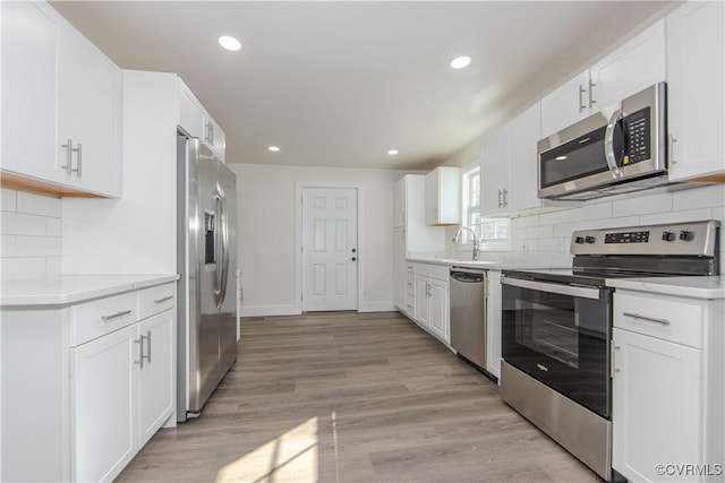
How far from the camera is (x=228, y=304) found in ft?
8.26

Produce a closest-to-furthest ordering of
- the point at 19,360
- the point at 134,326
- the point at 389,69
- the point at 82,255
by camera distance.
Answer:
the point at 19,360
the point at 134,326
the point at 82,255
the point at 389,69

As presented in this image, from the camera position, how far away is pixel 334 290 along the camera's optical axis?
5.18m

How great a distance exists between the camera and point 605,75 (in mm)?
1735

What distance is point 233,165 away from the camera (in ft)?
16.2

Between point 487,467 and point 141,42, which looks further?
point 141,42

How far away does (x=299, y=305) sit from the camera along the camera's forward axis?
5.01 meters

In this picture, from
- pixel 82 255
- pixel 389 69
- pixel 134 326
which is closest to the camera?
pixel 134 326

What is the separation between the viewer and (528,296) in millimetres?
1892

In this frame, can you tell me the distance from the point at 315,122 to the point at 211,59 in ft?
4.09

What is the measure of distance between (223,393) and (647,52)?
10.6 ft

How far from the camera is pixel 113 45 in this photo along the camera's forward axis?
2.04 meters

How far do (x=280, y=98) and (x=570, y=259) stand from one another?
2.68m

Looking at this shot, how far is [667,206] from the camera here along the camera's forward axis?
1677 millimetres

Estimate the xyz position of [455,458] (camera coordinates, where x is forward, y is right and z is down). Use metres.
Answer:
(1.59, 0.47, 1.10)

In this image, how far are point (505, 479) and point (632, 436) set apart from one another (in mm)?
561

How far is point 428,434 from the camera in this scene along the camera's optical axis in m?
1.79

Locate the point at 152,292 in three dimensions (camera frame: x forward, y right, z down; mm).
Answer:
(1637, -1096, 266)

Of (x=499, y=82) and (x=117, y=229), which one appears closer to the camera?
(x=117, y=229)

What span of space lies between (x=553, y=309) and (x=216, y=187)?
7.48 feet

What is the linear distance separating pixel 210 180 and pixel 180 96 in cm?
52

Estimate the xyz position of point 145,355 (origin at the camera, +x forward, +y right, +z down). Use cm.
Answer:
(156, -108, 57)

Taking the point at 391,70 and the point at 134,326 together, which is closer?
the point at 134,326
